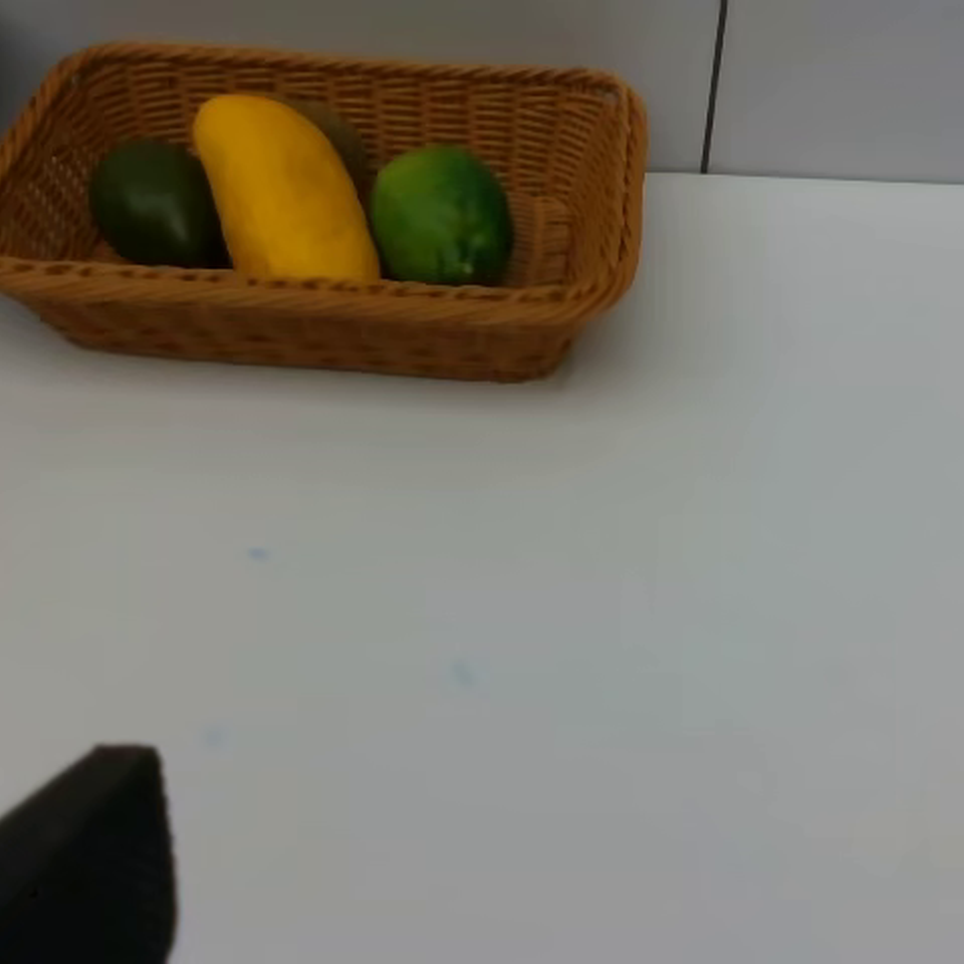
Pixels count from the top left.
what is distance of the yellow mango to the camera
a. 88.1 centimeters b. 51.6 centimeters c. 17.7 centimeters d. 30.2 centimeters

b

What's the forward offset of the bright green round fruit at pixel (440,209) from the fingertips along the tool axis?
a. 83.1 centimeters b. 43.0 centimeters

b

Are the gripper and the bright green round fruit at pixel (440,209) aligned to within 2.1 centimeters?
a. Yes b. No

b

Compute the lateral displacement of the yellow mango from the center of the fingertips.
a. 11.2 centimeters left b. 11.2 centimeters right

a

